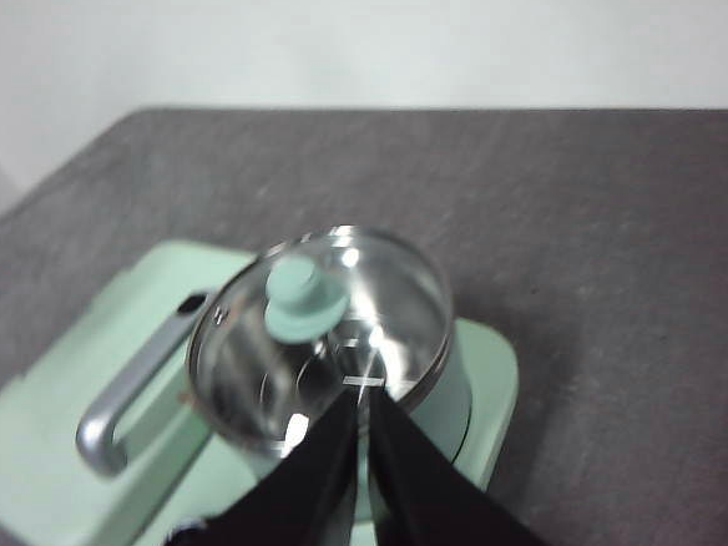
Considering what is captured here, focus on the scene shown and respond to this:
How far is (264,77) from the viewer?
0.84 m

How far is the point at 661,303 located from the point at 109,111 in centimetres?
98.1

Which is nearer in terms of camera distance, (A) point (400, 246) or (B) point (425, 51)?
(A) point (400, 246)

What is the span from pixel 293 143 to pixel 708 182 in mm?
494

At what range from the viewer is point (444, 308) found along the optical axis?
31.1cm

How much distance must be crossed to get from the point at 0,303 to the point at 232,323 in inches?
18.61

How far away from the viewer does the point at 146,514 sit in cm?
35.3

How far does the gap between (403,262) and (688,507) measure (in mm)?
223

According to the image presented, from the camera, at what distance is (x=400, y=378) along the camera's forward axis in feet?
1.15

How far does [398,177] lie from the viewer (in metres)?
0.65

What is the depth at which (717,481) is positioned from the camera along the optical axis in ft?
1.12

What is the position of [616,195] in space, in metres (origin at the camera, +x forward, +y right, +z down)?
(0.537, 0.239, -0.074)

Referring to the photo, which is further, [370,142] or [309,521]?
[370,142]

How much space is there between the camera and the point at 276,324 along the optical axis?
30.7 centimetres

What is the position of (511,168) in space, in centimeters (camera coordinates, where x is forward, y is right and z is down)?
(60.9, 15.9, -11.3)

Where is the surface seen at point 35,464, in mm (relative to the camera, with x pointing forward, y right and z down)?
(372, -217, 127)

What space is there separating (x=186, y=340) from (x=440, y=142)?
0.42 metres

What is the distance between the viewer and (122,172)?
0.84m

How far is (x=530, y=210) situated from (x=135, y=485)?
1.363ft

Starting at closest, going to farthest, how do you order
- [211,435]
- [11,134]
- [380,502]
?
1. [380,502]
2. [211,435]
3. [11,134]

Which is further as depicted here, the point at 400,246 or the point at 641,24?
the point at 641,24

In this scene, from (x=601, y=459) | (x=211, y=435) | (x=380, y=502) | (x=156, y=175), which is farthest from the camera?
(x=156, y=175)

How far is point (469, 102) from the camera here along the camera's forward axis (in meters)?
0.72
